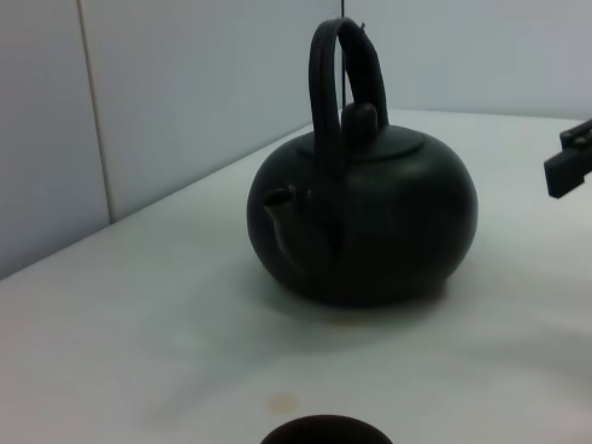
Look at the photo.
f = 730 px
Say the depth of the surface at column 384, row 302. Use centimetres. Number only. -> 40.5
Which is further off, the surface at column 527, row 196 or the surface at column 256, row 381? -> surface at column 527, row 196
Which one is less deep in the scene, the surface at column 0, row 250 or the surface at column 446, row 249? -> surface at column 446, row 249
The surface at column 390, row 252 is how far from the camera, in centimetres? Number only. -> 37.4
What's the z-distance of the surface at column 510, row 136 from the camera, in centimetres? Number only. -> 72.0
